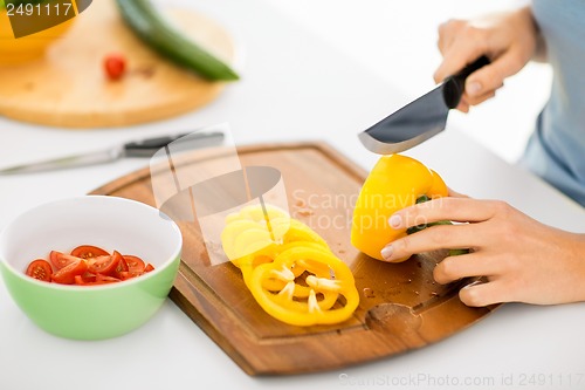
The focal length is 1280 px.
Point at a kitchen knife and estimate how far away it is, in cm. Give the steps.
Location: (419, 116)
Edges: (370, 150), (488, 62)
Apparent span = √((488 − 370)² + (150 − 62)²) = 147 px
Physical span ≈ 11.8 cm
Depth = focal length × physical span / apparent span = 1280 × 11.8 / 147 = 102.7 cm
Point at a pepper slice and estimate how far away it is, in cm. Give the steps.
Location: (317, 282)
Edges: (249, 280), (358, 295)
Apparent span = √((358 − 249)² + (295 − 280)²) = 110 px
Physical span ≈ 8.2 cm
Depth = focal length × physical span / apparent span = 1280 × 8.2 / 110 = 95.4 cm
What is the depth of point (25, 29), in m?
1.244
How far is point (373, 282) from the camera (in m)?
0.990
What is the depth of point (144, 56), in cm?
132.9
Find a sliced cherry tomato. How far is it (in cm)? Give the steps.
Location: (108, 265)
Edges: (88, 265), (126, 264)
Apparent span = √((126 − 88)² + (265 − 264)²) = 38 px
Physical span ≈ 2.8 cm
Depth = focal length × physical span / apparent span = 1280 × 2.8 / 38 = 94.3 cm
